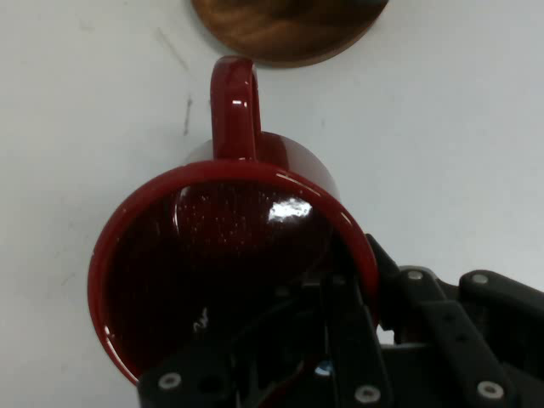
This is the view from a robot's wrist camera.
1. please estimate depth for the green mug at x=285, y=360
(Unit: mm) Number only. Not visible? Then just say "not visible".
not visible
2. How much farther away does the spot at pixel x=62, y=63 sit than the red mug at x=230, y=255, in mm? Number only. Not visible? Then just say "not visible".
155
